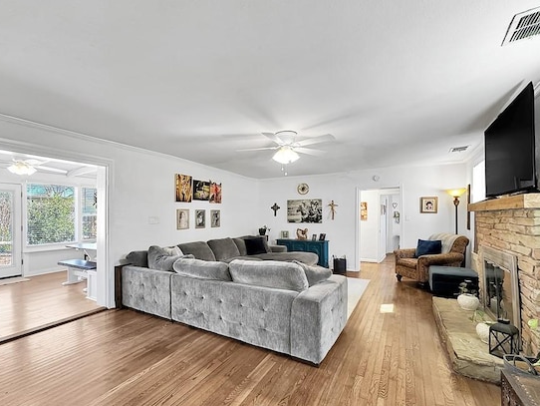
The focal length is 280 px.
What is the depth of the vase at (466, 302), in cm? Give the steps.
Edge pixels: (457, 302), (479, 302)
True size ≈ 26.3 cm
Size in pixels = 479 − 457 = 22 px
Depth = focal length × true size ÷ size in pixels = 280 × 26.3 ÷ 22 = 334.7 cm
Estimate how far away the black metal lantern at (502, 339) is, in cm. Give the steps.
Edge pixels: (502, 320), (502, 357)
True size ≈ 30.9 cm
Size in pixels = 357 − 320 = 37 px
Depth = focal length × true size ÷ size in pixels = 280 × 30.9 ÷ 37 = 233.8 cm
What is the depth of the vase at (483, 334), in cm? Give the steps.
Edge pixels: (485, 322), (483, 342)
True size ≈ 18.9 cm
Size in pixels = √((485 − 483)² + (342 − 322)²) = 20 px
Depth = focal length × true size ÷ size in pixels = 280 × 18.9 ÷ 20 = 264.6 cm
